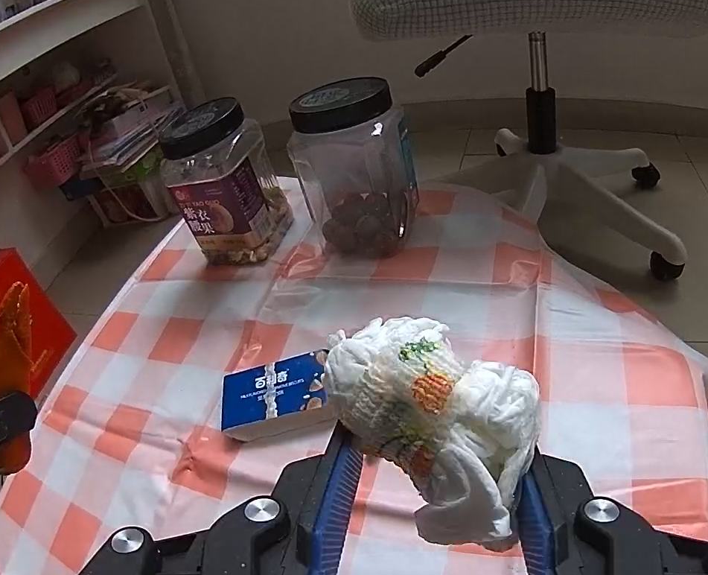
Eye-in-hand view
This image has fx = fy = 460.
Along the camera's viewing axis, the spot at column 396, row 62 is 1167 millimeters out.
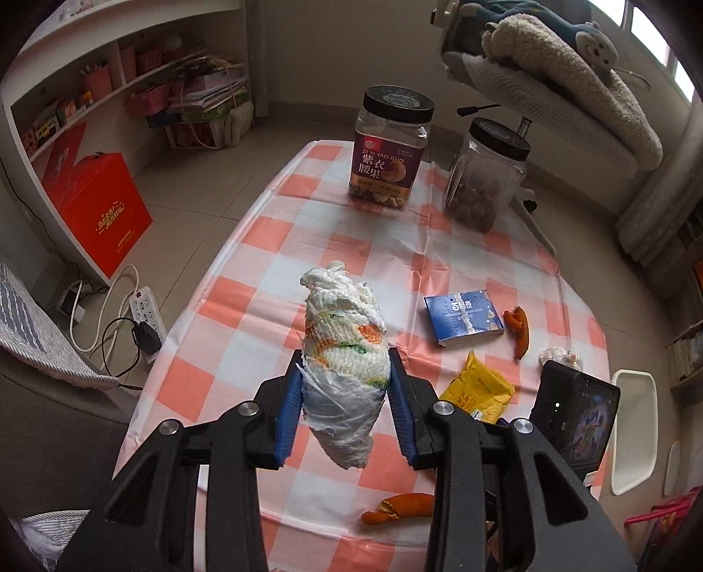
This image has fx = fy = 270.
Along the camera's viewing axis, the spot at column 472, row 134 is 296 millimeters out.
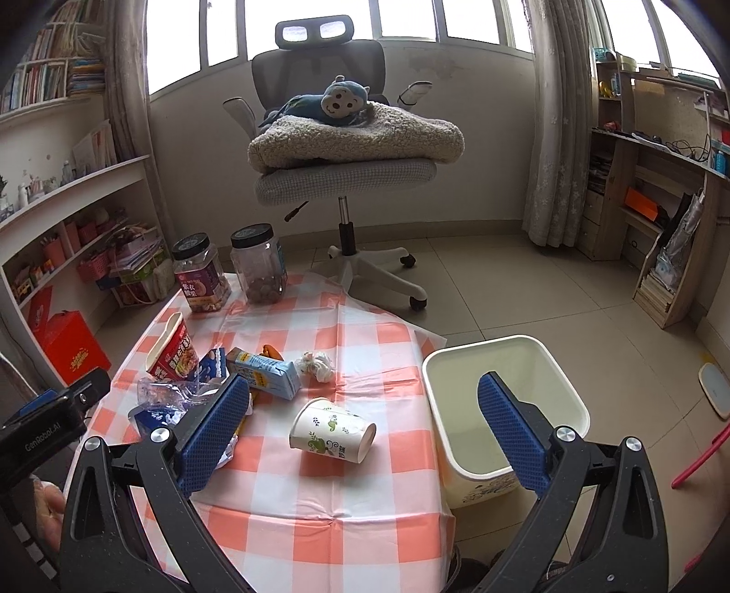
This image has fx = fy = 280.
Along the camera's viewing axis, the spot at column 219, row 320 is 558 millimeters out.
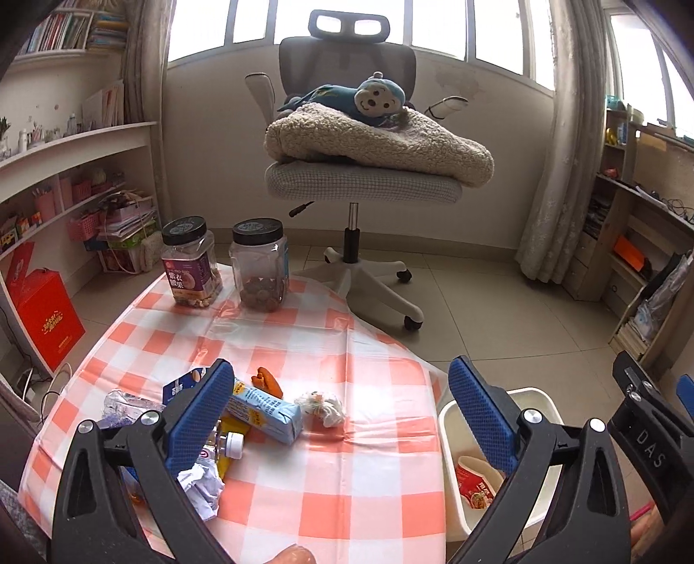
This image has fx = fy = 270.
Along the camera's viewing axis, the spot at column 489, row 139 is 1048 millimeters out.
